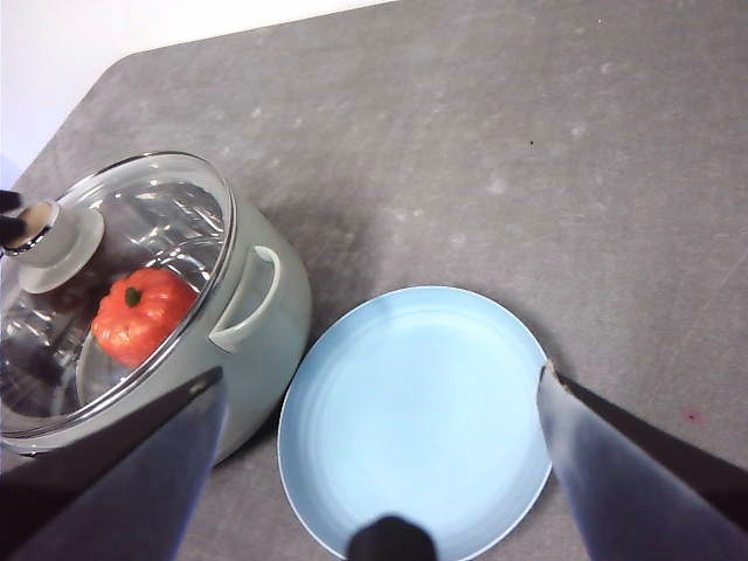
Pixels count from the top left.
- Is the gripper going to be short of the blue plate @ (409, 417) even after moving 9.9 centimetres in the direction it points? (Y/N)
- Y
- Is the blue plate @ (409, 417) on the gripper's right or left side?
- right
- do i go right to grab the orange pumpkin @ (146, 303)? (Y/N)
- N
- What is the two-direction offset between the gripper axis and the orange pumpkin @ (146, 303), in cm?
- left 17.5 centimetres / down 8.7 centimetres
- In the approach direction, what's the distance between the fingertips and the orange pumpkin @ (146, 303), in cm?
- about 24.5 centimetres
